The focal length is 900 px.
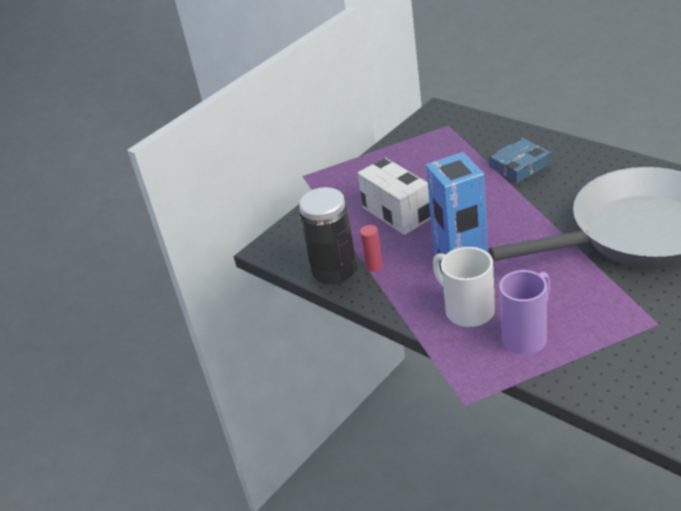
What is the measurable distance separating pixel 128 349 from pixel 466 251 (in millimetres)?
1697

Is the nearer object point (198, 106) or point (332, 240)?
point (332, 240)

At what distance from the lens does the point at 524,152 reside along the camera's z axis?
5.511 feet

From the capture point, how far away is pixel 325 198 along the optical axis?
1444 millimetres

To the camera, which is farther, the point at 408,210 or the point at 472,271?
the point at 408,210

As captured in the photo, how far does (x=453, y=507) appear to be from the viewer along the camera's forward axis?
2.213 metres

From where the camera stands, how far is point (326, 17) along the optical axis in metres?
2.581

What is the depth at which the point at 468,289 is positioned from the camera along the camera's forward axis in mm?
1338

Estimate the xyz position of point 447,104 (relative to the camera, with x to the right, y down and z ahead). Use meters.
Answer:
(0.225, -0.317, 1.904)

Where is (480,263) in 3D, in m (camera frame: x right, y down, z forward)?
(0.216, 0.012, 1.389)

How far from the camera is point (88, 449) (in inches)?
99.38

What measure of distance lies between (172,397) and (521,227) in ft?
4.657

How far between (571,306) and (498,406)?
3.614 ft

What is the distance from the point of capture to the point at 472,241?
1.449 meters

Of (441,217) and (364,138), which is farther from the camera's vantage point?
(364,138)

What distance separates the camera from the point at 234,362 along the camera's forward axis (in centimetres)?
202.2

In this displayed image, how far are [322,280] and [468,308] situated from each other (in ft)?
0.873
